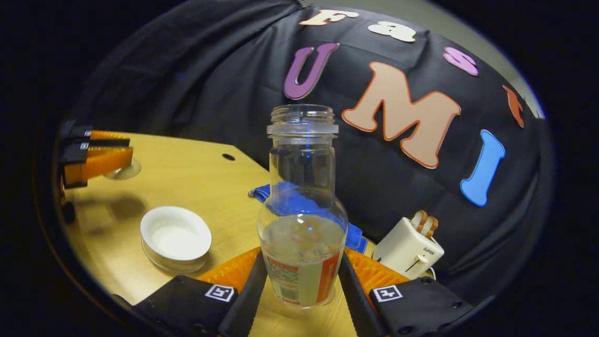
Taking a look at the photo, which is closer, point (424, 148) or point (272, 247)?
point (272, 247)

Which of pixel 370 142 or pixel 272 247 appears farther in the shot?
pixel 370 142

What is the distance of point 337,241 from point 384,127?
0.454 metres

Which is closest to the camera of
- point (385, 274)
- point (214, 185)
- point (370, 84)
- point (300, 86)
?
point (385, 274)

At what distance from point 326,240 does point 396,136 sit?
45.4 cm

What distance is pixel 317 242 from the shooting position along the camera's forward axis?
0.076m

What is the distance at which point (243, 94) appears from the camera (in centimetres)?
58.0

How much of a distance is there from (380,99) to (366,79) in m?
0.100

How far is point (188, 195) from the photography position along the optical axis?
0.267 m

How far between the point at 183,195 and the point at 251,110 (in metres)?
0.486

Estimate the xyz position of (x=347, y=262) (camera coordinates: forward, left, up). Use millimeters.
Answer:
(101, -35, -77)

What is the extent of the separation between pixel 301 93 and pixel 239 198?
1.397 feet

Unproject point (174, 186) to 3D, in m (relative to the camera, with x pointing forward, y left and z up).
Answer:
(0.263, 0.250, -0.036)

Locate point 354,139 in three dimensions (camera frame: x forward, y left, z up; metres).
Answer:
(0.473, -0.163, 0.099)

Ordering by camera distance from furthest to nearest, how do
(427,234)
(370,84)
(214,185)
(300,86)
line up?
1. (300,86)
2. (370,84)
3. (214,185)
4. (427,234)

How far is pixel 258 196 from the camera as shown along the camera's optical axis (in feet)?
1.319

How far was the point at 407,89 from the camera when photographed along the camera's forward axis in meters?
0.385

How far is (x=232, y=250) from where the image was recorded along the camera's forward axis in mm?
205

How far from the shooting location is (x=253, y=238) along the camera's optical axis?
0.255 m

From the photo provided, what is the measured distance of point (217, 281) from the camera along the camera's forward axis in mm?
70

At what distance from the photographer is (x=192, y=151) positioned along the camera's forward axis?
468 millimetres

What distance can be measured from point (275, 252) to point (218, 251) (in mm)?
170

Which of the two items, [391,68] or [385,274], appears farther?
[391,68]
